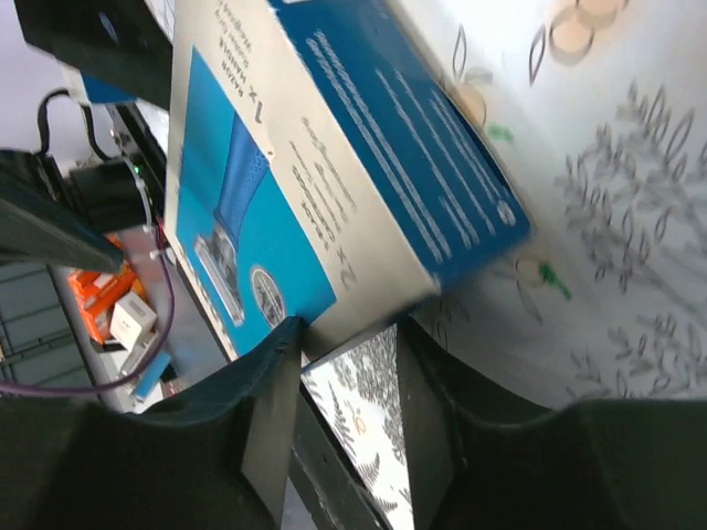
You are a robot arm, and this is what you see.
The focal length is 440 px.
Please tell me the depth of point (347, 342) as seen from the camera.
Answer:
Approx. 12.9 centimeters
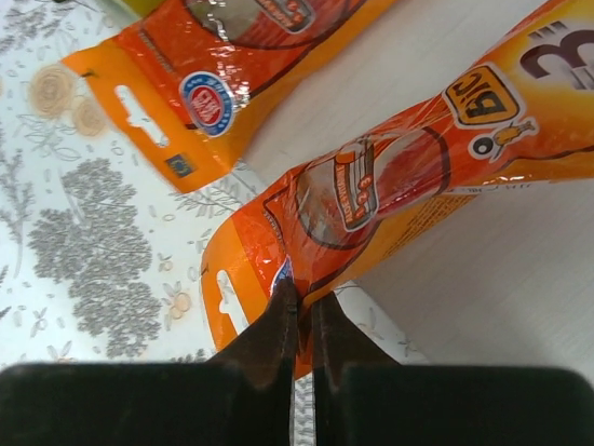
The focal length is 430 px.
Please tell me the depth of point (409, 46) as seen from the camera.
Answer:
Approx. 16.8 centimeters
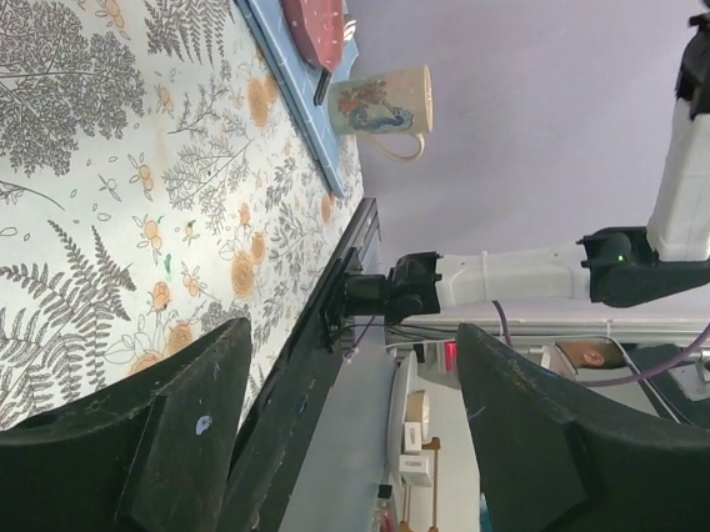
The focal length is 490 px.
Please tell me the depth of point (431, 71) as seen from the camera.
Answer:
Approx. 82.8 centimeters
